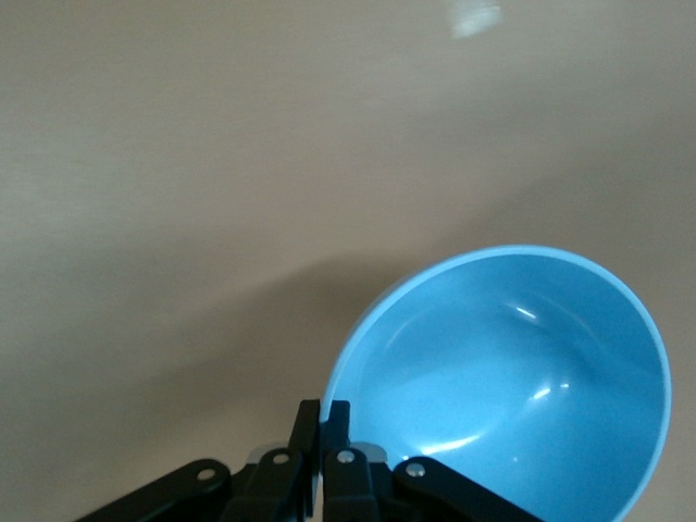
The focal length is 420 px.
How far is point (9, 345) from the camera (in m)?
0.242
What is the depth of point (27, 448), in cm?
25.9
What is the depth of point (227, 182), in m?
0.238
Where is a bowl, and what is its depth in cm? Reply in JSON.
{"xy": [511, 364], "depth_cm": 18.6}
